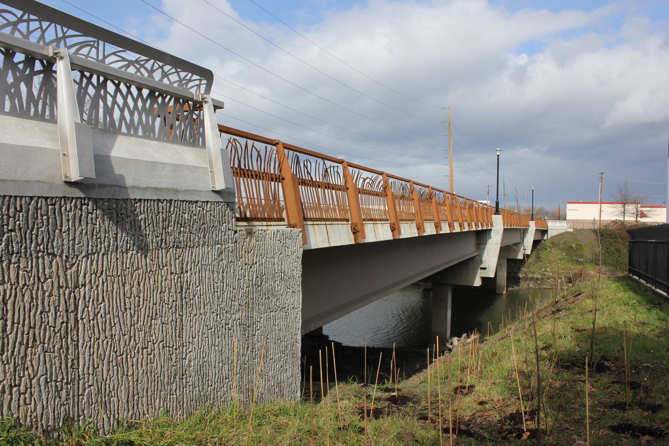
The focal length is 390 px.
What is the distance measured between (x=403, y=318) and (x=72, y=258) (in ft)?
75.4

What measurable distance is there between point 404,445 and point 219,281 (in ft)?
8.52

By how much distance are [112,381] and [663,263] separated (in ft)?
44.3

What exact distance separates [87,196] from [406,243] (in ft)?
30.5

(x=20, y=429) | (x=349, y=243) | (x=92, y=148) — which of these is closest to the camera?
(x=20, y=429)

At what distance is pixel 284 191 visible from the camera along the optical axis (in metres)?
5.45

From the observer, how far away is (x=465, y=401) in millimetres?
5707

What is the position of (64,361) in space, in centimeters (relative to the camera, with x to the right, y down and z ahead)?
(-198, 102, 283)

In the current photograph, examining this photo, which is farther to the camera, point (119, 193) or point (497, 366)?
point (497, 366)

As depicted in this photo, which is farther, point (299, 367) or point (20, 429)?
point (299, 367)

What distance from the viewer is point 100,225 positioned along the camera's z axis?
10.2 ft

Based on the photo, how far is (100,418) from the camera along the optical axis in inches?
119

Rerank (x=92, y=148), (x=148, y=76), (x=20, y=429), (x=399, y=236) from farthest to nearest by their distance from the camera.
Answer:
(x=399, y=236)
(x=148, y=76)
(x=92, y=148)
(x=20, y=429)

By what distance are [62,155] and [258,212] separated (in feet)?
7.77

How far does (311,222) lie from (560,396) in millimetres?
4273

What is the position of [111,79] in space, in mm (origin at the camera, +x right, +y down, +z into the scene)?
(-2027, -1307, 3514)

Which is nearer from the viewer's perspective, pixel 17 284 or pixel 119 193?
pixel 17 284

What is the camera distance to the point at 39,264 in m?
2.73

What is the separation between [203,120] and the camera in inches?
174

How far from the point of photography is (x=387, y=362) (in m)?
13.0

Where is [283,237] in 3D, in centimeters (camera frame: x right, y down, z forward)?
(-66, 19, 496)

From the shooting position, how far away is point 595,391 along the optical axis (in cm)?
544

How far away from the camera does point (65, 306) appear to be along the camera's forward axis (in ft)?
9.36
